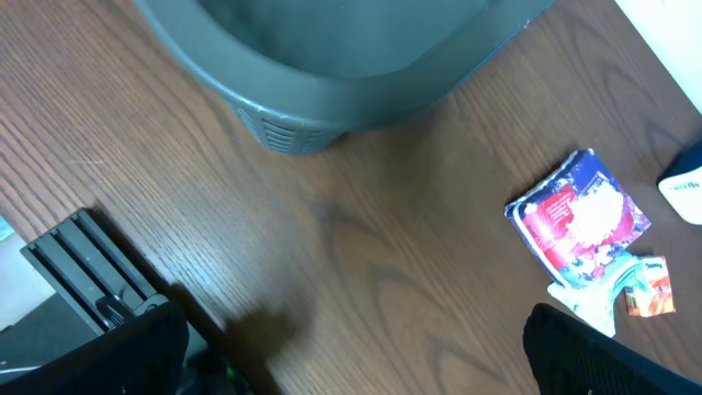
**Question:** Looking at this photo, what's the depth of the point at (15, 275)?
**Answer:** About 33.2 centimeters.

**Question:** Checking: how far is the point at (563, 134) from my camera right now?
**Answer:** About 49.0 centimeters.

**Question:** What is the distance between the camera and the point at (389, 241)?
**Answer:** About 41.5 centimeters.

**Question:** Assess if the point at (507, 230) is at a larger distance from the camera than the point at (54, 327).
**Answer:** Yes.

